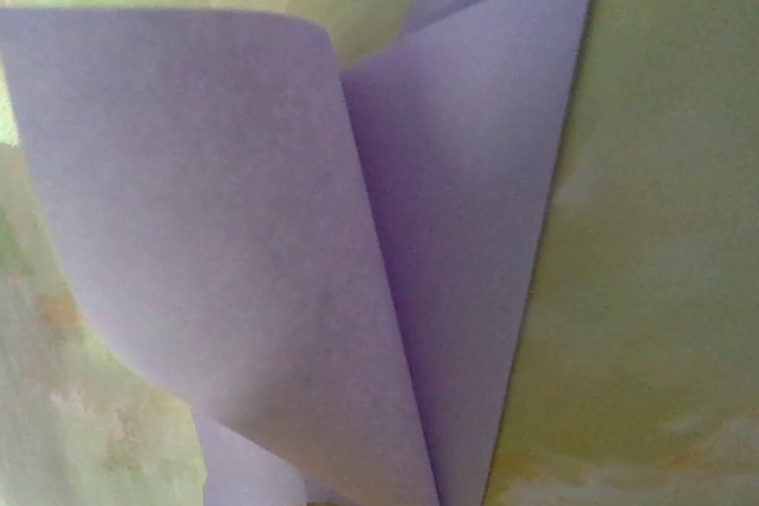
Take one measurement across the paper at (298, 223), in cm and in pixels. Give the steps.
Physical size ≈ 4.5 cm
Edge pixels: (40, 198), (535, 247)
Size in pixels = sqrt((535 - 40)^2 + (247 - 198)^2) = 497 px
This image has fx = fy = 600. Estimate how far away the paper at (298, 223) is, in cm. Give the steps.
Depth = focal length * physical size / size in pixels = 600 * 4.5 / 497 = 5.4 cm
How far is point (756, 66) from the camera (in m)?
0.039
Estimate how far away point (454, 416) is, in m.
0.068
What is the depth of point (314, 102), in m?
0.056
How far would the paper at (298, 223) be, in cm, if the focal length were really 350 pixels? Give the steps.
Depth = focal length * physical size / size in pixels = 350 * 4.5 / 497 = 3.2 cm
